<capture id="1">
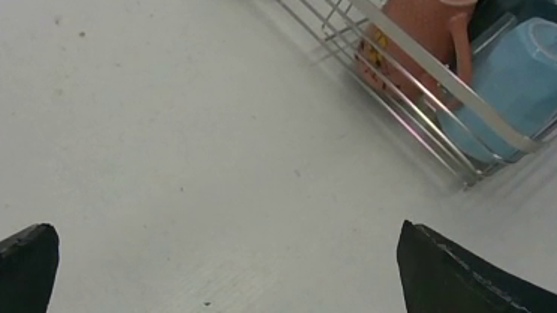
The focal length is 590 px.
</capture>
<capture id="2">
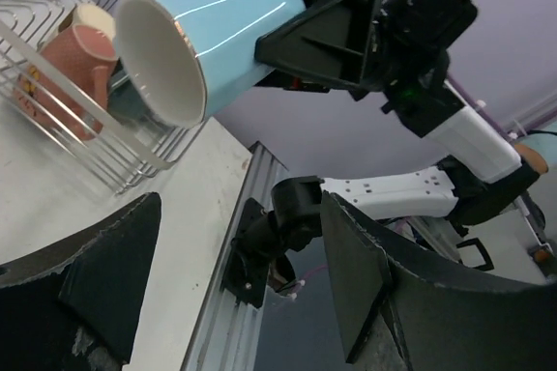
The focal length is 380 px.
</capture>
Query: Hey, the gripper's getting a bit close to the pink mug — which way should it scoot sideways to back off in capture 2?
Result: Right
